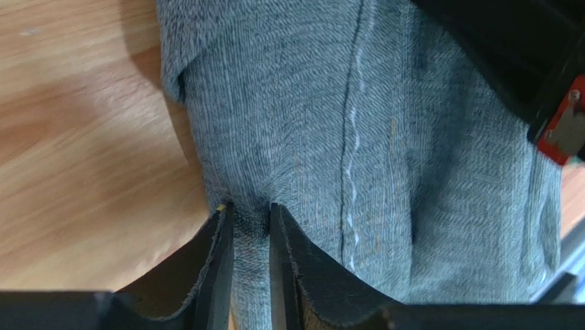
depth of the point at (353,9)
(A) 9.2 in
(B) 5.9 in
B
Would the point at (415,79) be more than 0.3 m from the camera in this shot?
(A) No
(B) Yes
A
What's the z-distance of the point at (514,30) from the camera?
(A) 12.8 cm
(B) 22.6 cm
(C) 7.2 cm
A
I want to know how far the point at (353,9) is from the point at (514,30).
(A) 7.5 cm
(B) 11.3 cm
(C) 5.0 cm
C
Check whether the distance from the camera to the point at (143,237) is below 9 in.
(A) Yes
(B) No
A
